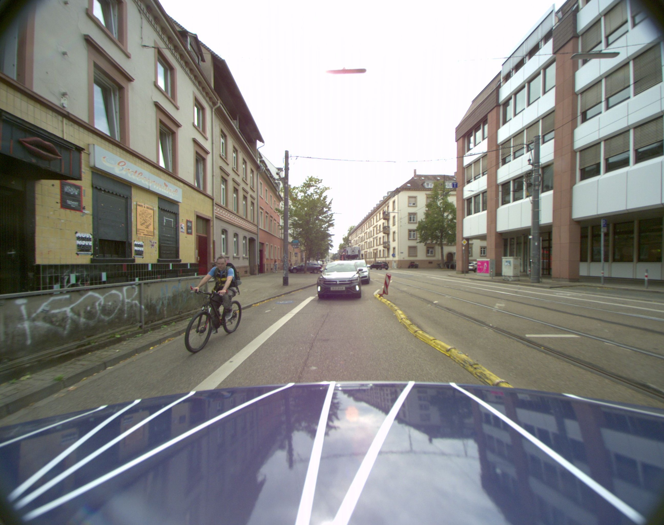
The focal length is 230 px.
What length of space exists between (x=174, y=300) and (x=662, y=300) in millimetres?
17460

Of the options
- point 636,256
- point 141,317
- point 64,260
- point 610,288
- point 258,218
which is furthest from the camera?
point 258,218

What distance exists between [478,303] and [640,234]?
47.2 ft

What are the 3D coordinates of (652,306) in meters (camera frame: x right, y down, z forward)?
(11.58, 1.50, 8.45)

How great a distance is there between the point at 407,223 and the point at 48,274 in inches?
1760

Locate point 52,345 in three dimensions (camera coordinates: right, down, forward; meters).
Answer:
(-3.94, 1.12, 3.27)

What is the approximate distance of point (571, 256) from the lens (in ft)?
45.8

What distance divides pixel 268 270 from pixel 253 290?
56.4ft

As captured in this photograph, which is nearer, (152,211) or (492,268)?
(152,211)

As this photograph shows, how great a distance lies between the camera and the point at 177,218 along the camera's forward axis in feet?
35.7

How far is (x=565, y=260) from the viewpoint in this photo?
561 inches

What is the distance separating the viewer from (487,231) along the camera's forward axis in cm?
2118

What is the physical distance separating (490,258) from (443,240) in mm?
25289

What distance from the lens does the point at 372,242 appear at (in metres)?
70.7

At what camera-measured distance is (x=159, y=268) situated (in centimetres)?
951

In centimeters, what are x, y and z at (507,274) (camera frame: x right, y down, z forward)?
(1228, 63, 1645)

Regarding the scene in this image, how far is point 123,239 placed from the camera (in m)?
7.88

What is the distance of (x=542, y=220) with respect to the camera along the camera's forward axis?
51.9ft

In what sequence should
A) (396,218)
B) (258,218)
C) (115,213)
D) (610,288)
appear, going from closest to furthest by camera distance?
(115,213), (610,288), (258,218), (396,218)

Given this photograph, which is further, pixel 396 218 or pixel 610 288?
pixel 396 218

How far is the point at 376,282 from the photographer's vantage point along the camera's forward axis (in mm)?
17303

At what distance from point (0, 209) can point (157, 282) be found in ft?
15.7

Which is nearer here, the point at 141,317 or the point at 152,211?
the point at 141,317
